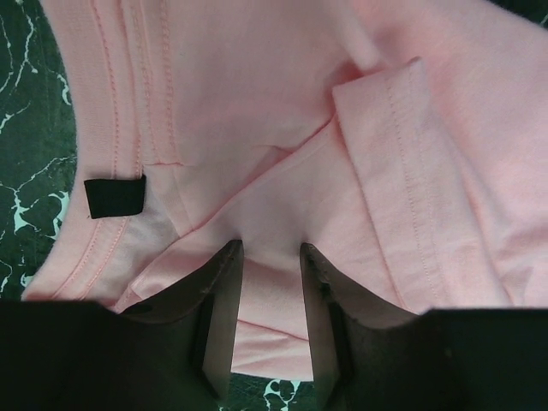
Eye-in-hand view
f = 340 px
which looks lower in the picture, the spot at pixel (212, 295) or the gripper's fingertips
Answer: the spot at pixel (212, 295)
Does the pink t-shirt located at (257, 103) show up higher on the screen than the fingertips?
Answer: yes
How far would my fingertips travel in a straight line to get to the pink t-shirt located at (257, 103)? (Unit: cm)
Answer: 6
